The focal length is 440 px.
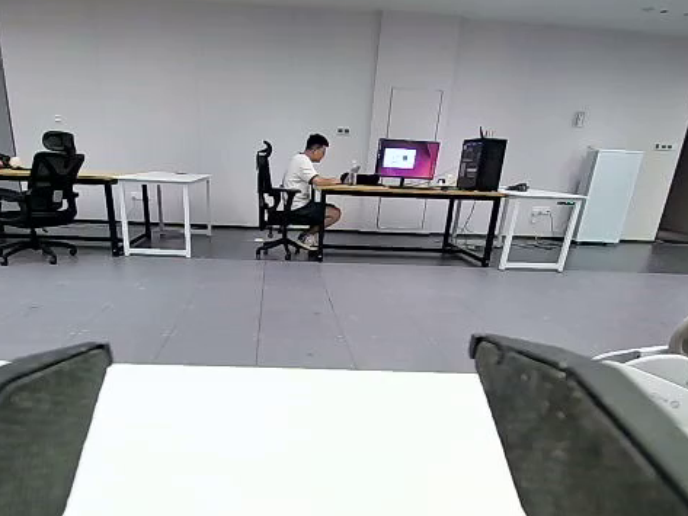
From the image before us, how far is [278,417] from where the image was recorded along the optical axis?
0.37m

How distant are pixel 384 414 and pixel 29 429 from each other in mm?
354

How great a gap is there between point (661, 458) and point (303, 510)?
0.27 m

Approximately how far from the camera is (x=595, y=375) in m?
0.07

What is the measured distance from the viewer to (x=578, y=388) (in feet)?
0.22

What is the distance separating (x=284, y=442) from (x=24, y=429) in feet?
0.99

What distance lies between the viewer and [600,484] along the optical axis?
0.06 meters

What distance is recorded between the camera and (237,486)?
29.0cm

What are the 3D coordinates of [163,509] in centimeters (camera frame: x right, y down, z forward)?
(-11.6, 16.2, 26.3)

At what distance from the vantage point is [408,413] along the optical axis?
39.1 centimetres

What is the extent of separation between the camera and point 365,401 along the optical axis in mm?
402

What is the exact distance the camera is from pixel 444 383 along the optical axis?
1.467ft

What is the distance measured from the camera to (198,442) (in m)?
0.33

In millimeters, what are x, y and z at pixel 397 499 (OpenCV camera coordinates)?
(37, 167, 294)

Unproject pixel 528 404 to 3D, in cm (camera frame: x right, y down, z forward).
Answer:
(3.2, 2.6, 7.8)
